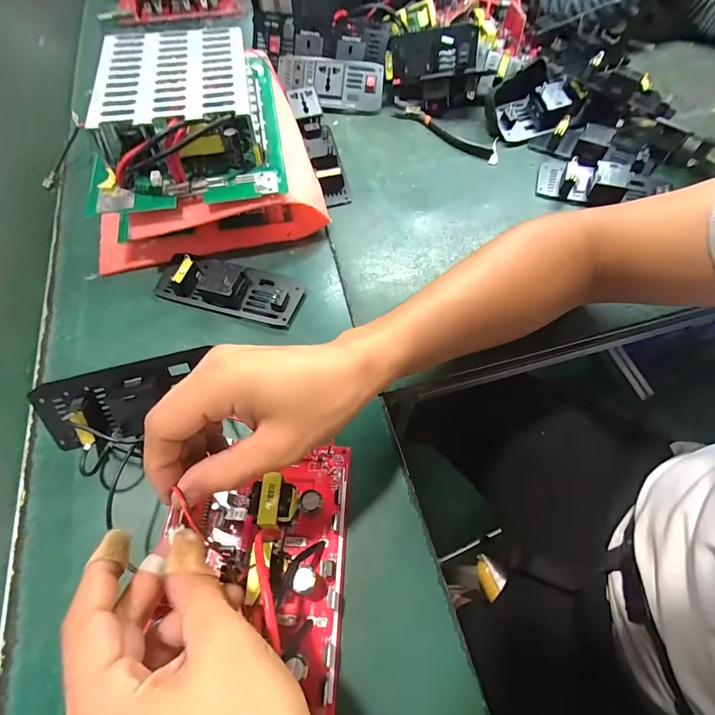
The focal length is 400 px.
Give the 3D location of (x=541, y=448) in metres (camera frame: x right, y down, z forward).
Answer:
(0.208, 0.102, 0.446)

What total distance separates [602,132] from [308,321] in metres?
0.41

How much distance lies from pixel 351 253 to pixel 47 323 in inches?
11.75

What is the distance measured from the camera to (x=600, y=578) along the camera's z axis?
1.251 ft

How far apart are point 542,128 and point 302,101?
30.3 centimetres

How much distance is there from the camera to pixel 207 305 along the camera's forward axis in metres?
0.38

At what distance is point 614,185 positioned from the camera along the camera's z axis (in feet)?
1.39

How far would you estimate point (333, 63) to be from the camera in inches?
20.20

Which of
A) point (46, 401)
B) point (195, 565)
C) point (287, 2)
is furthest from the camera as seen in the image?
point (287, 2)

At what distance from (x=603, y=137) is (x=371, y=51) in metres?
0.31

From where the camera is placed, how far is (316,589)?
0.27 metres

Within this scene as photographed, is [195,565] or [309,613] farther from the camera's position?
[309,613]

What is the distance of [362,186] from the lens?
464 millimetres

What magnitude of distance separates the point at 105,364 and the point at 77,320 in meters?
0.06

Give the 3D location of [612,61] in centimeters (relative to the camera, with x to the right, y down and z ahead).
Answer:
(35.1, -40.7, 54.4)

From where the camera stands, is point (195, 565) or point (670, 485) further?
point (670, 485)

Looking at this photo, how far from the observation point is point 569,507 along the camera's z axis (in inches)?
17.14

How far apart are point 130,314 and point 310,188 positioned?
0.22 metres

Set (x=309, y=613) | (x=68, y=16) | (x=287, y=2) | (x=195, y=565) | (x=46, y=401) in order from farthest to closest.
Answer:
(x=68, y=16)
(x=287, y=2)
(x=46, y=401)
(x=309, y=613)
(x=195, y=565)

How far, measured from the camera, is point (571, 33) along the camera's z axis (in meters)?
0.56

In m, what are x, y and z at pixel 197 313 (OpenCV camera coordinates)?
(-0.152, -0.042, 0.378)

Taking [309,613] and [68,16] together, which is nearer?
[309,613]

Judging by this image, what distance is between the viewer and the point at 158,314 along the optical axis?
0.38m
